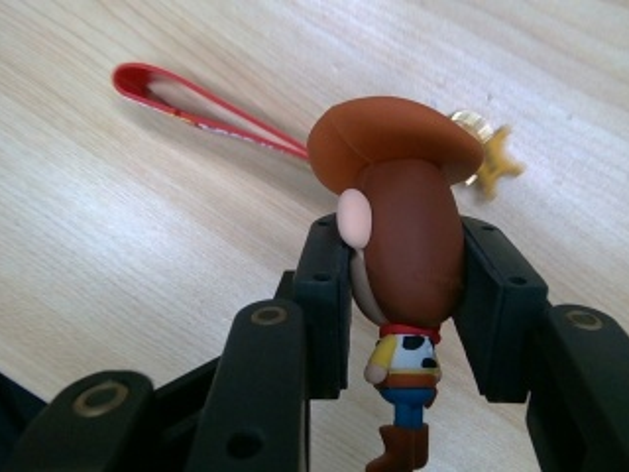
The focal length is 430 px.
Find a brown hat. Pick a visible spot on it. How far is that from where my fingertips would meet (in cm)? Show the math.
Where the fingertips would meet: at (400, 268), depth ~ 11.2 cm
Brown hat: at (372, 130), depth ~ 9.1 cm
Ahead = object depth - fingertip depth = 9.1 - 11.2 = -2.1 cm
Right of the fingertips ~ -0.8 cm
Down from the fingertips ~ -3.1 cm
Total distance = sqrt(ahead**2 + right**2 + down**2) = sqrt((-2.1)**2 + (-0.8)**2 + (-3.1)**2) = 3.8 cm
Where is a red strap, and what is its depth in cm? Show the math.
Pixel: (146, 83)
Opposite edges: (204, 129), (217, 96)
Size in the image = sqrt((217 - 204)**2 + (129 - 96)**2) = 35 px
Actual size ~ 1.4 cm
Depth = focal length * actual size / size in the image = 430 * 1.4 / 35 = 17.2 cm
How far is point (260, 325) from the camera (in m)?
0.07
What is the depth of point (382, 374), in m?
0.08
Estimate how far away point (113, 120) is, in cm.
16.8
